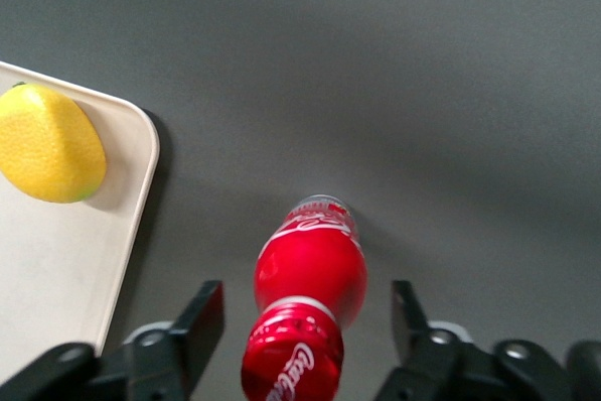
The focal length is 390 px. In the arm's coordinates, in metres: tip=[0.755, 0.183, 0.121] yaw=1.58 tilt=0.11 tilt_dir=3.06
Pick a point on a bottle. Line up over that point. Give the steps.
Bottle: at (306, 307)
Going straight down, the gripper lands at: (302, 294)
Gap right in the picture: about 0.004 m
Gap up in the picture: about 0.013 m, after correcting for the viewing angle (in raw pixels, the point is below the landing spot)
Picture right, in the arm's axes = (cos(yaw), sin(yaw)) = (cos(1.58), sin(1.58)) = (-0.009, 1.000)
Picture up, in the arm's axes = (-sin(yaw), cos(yaw)) = (-1.000, -0.009)
Move = gap right * picture right + gap up * picture up = 0.004 * (-0.009, 1.000) + 0.013 * (-1.000, -0.009) = (-0.013, 0.004) m
Goal = tip + move = (0.755, 0.183) + (-0.013, 0.004) = (0.742, 0.187) m
Length of the move = sqrt((-0.013)^2 + 0.004^2) = 0.014 m
Lined up before moving (within 0.02 m)? 0.014 < 0.02, so yes
